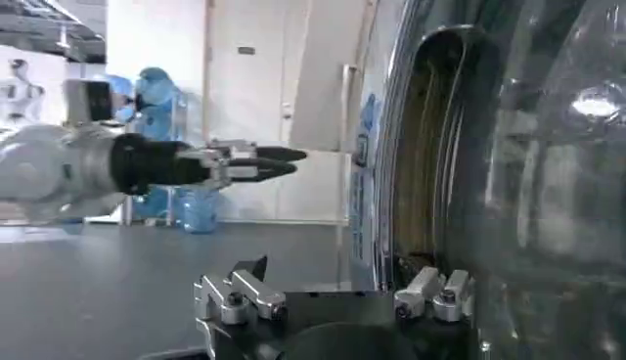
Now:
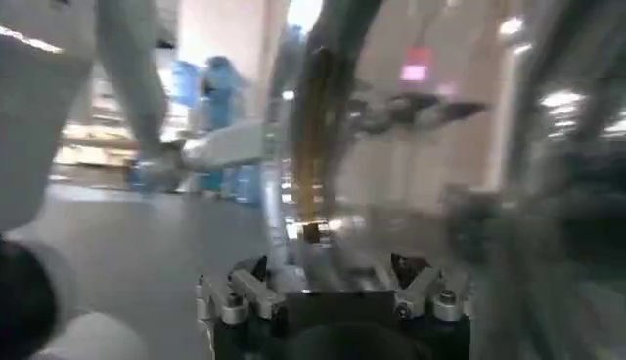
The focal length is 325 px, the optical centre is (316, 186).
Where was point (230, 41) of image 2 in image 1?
[167, 51]
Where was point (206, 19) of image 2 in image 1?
[139, 27]
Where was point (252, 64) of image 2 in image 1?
[195, 75]
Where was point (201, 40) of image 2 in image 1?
[134, 51]
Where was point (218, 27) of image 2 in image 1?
[153, 36]
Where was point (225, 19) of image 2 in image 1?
[160, 27]
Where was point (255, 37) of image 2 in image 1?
[196, 46]
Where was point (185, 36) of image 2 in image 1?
[115, 47]
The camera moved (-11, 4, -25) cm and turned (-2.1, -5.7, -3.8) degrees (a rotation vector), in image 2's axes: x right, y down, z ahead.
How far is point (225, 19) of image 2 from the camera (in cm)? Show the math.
Same point in image 1: (160, 27)
Lens distortion: small
With the camera's turn undone = (160, 27) rotated by (2.1, 5.7, 3.8) degrees = (206, 10)
Shift in x = 206 - 225 = -19 px
Pixels from centre = 206 - 316 = -110 px
Depth = (focal length × move right - pixels from centre × move ahead) / shift = (325 × (-11) - (-110) × (-25)) / (-19) = (-3575 - 2750) / (-19) = -6325 / (-19) = 332.9 cm
